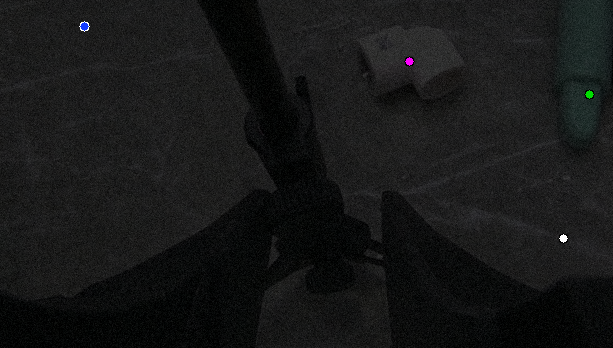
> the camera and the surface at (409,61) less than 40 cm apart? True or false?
true
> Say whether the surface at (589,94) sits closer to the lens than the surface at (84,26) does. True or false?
true
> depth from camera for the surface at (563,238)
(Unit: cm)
approximately 25.8 cm
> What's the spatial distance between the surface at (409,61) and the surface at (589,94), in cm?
approximately 10.6 cm
